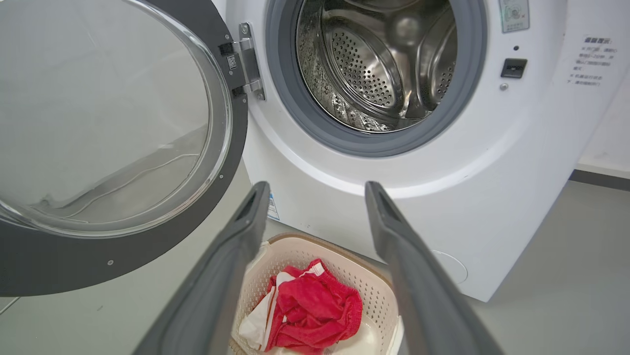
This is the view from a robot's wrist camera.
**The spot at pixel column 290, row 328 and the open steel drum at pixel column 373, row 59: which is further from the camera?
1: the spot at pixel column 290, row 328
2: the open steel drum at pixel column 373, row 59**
2

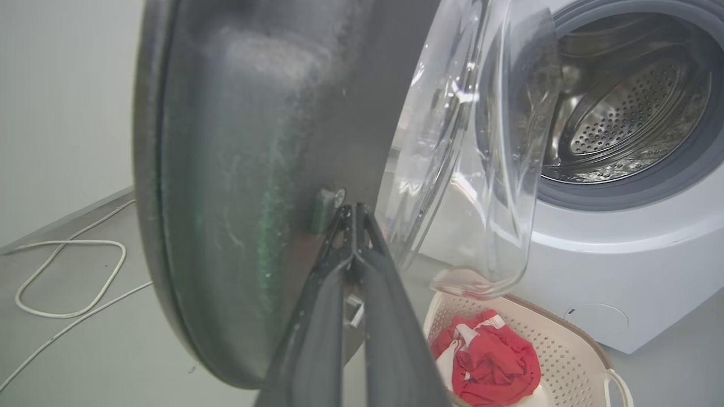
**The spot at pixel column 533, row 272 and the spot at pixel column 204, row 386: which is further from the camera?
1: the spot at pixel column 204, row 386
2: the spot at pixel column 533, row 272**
2

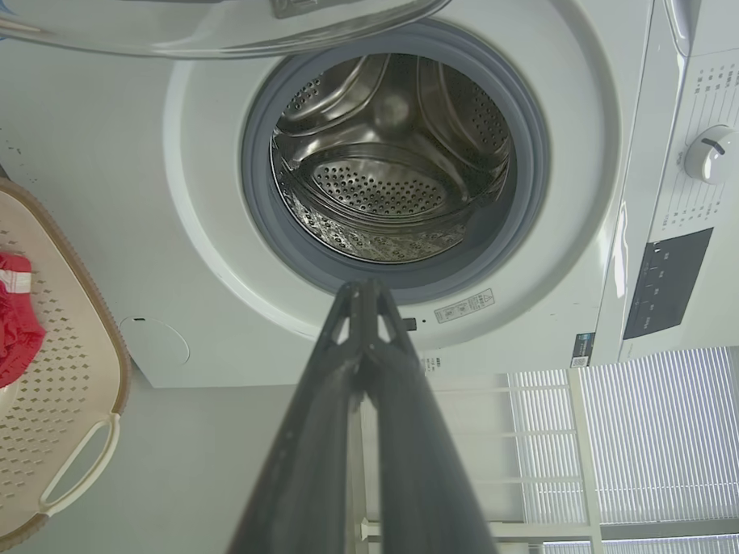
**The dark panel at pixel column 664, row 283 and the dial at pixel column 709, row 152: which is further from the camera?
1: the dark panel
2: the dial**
1

